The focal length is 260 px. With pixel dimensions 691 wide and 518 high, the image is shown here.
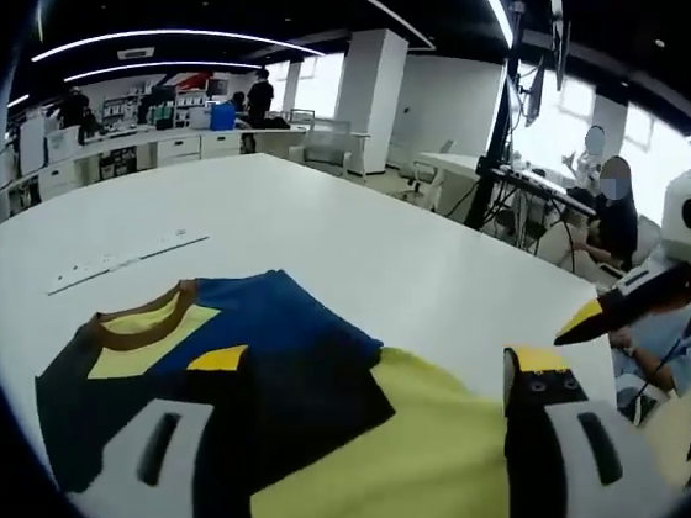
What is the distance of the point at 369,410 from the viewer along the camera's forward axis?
0.548 feet

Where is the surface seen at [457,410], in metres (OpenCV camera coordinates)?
(0.083, 0.121, 0.167)

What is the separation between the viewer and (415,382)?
0.624 feet

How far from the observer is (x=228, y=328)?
213mm

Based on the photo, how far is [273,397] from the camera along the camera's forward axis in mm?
163

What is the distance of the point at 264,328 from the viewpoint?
0.22 meters

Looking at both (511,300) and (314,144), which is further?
(314,144)

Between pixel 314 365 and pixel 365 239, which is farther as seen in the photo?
pixel 365 239

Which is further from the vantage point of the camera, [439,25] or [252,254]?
[439,25]

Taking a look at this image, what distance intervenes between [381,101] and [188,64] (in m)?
4.92

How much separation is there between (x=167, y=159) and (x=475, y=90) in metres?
4.44

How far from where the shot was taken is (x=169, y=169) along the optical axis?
66.3cm

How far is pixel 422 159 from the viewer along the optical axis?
6.527 ft

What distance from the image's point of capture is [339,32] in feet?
11.13

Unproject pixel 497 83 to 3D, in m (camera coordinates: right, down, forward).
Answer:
(2.421, -2.880, 2.997)

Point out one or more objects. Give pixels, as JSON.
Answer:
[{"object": "power strip", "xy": [124, 260]}]

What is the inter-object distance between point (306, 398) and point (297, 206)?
392 millimetres

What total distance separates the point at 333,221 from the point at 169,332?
330mm
